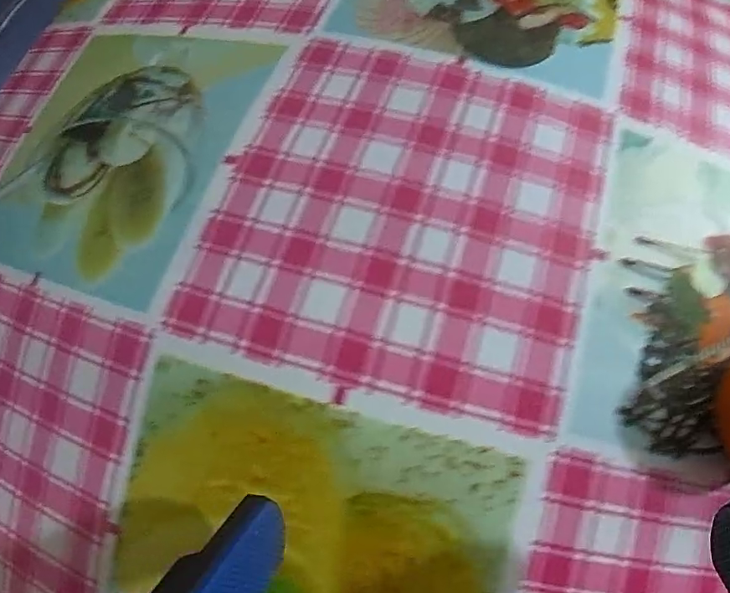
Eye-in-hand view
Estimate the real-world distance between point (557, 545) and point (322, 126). About 15.2 centimetres.
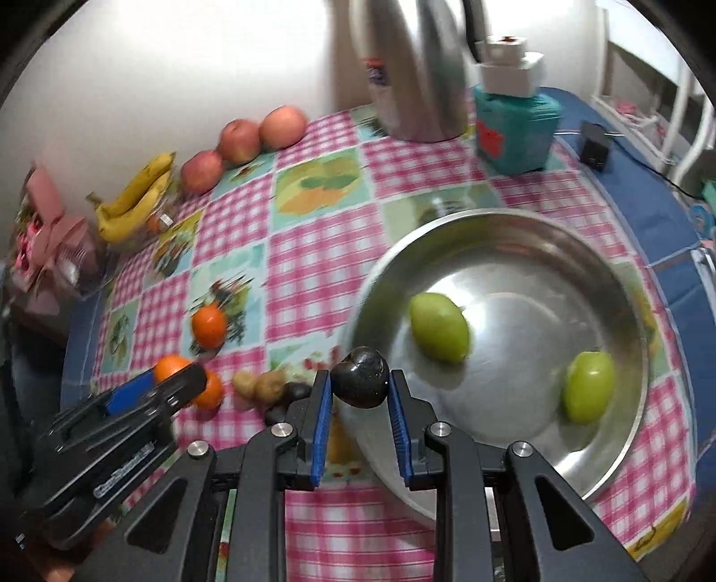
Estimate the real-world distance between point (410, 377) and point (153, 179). About 50.0 centimetres.
